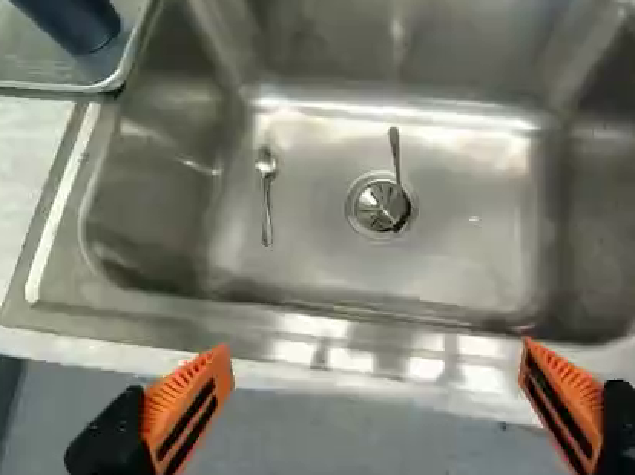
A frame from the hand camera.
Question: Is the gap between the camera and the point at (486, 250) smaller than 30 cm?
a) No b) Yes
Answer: a

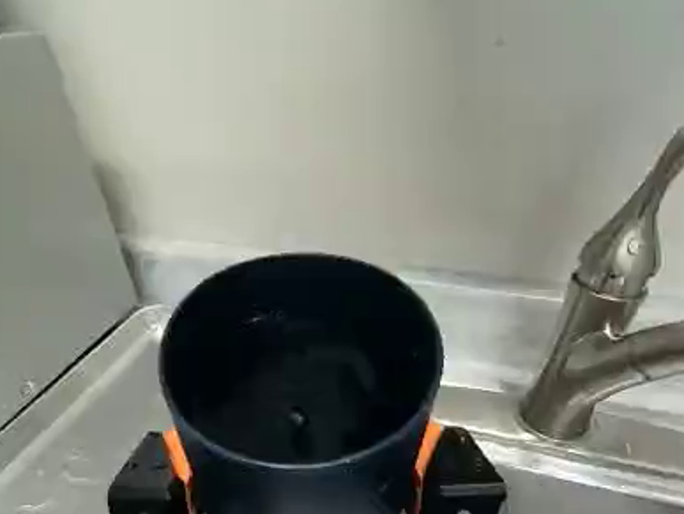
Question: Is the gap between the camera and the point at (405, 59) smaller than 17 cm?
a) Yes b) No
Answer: b

